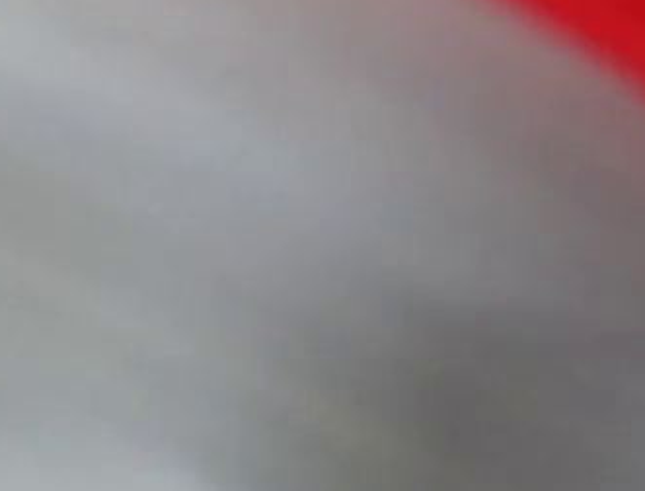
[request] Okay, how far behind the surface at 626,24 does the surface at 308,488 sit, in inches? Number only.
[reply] 0.9
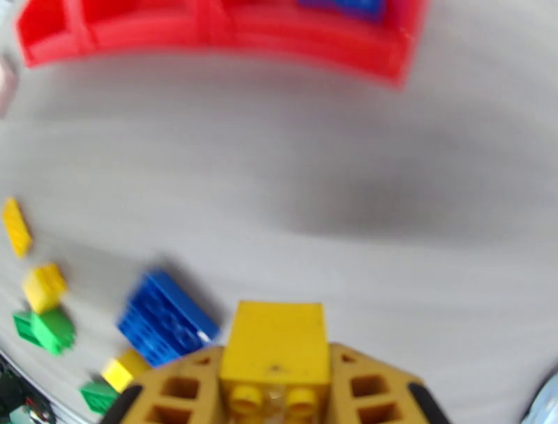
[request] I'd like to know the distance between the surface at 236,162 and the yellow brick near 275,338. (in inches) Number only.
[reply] 5.0
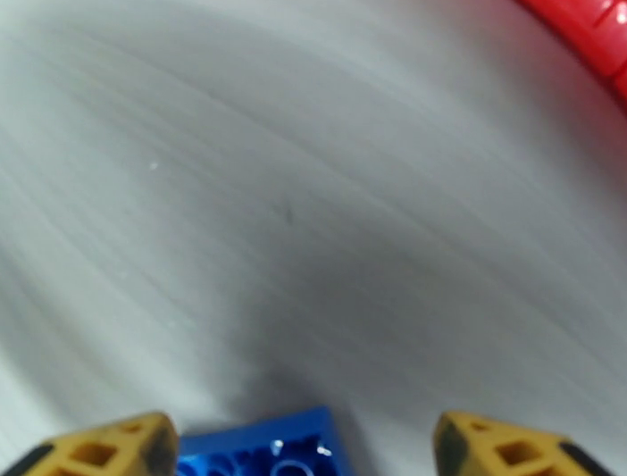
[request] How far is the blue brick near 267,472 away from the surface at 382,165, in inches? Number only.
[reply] 4.2
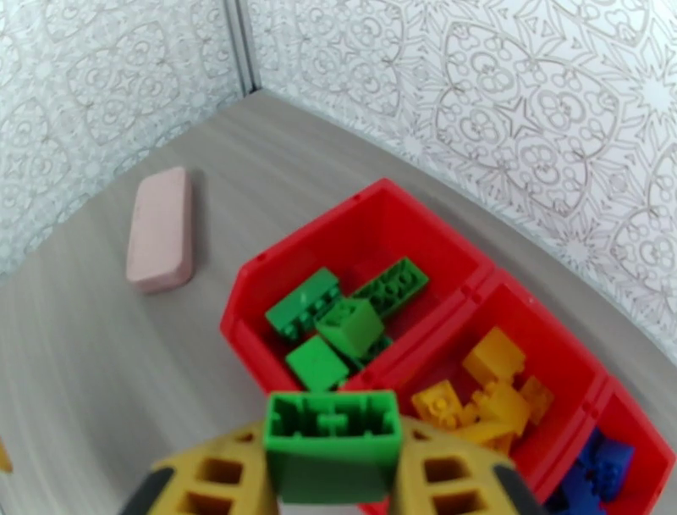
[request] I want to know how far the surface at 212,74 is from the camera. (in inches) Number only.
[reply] 21.2
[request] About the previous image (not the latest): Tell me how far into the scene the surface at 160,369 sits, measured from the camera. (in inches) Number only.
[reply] 4.9
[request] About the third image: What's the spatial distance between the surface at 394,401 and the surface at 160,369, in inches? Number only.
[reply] 3.4
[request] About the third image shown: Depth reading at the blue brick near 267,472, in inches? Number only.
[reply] 4.1
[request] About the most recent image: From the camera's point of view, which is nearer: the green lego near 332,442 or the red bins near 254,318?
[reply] green lego
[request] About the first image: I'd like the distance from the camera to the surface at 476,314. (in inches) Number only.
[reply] 6.3
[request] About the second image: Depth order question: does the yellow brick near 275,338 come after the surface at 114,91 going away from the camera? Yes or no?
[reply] No.
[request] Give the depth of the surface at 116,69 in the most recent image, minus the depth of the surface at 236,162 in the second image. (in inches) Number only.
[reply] 8.4
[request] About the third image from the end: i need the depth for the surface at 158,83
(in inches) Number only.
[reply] 7.6
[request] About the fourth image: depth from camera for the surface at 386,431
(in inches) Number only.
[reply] 3.1
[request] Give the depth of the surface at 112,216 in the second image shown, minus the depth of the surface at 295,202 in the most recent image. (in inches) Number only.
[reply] -7.4
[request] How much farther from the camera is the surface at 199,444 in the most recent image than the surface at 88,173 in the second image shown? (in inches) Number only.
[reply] 1.5
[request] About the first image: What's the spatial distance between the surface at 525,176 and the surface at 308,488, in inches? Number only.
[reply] 3.0
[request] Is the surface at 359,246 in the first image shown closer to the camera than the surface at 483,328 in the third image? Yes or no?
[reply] No.
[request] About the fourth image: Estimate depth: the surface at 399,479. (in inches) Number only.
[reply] 2.5
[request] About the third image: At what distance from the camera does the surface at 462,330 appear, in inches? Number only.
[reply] 4.5
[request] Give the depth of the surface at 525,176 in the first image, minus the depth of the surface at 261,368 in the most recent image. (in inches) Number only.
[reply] -3.2
